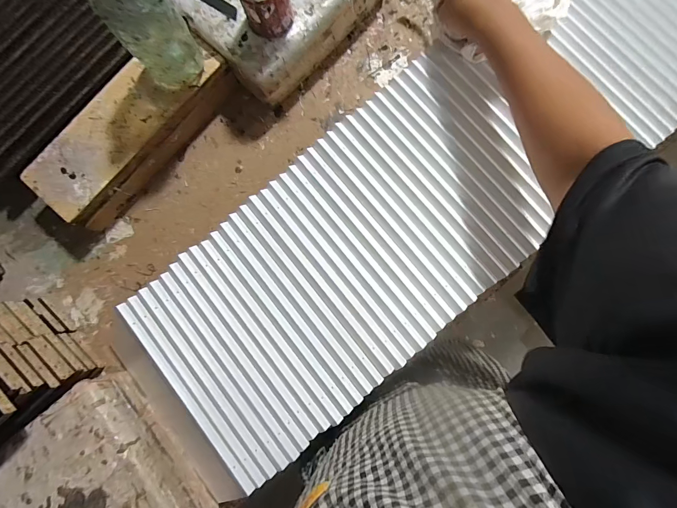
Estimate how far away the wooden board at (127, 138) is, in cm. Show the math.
Edge pixels: (210, 48), (53, 211)
Physical span ≈ 34.3 cm
Span in pixels = √((210 − 53)² + (211 − 48)²) = 226 px
Focal length ≈ 350 px
Depth = focal length × physical span / span in pixels = 350 × 34.3 / 226 = 53.1 cm
